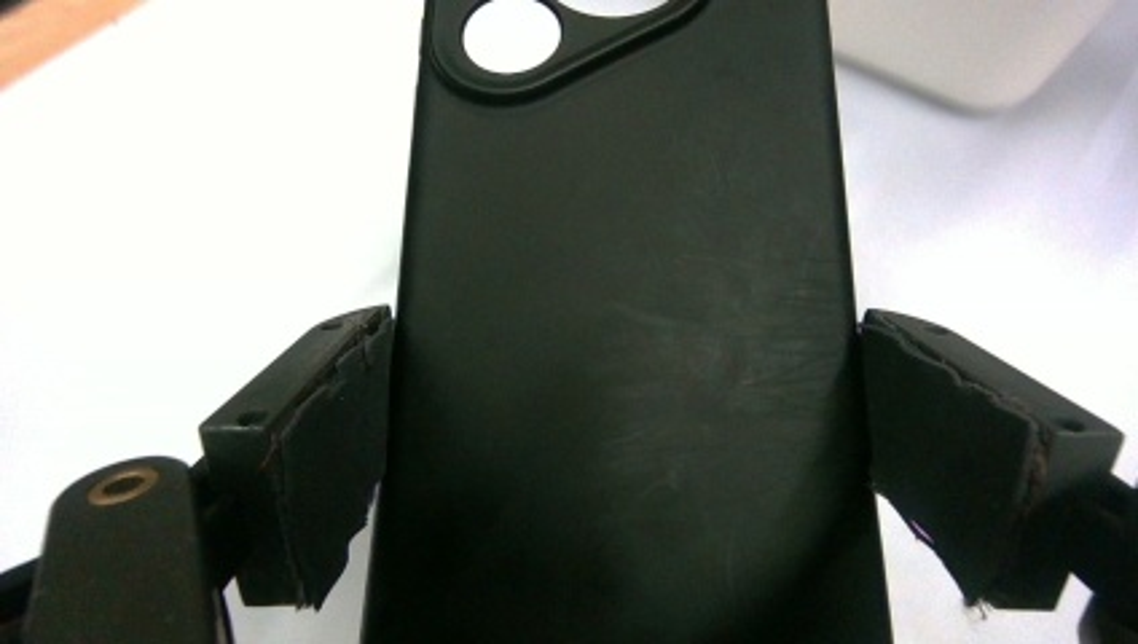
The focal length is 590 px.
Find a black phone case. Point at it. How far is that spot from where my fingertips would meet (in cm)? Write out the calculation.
Where the fingertips would meet: at (618, 361), depth ≈ 11.4 cm
Black phone case: at (626, 503), depth ≈ 8.2 cm
Ahead = object depth − fingertip depth = 8.2 − 11.4 = -3.2 cm
Right of the fingertips ≈ -0.1 cm
Down from the fingertips ≈ 1.8 cm
Total distance = √(ahead² + right² + down²) = √((-3.2)² + (-0.1)² + 1.8²) = 3.7 cm
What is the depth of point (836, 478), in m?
0.082
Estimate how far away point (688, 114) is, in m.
0.093
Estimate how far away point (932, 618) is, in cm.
15.0
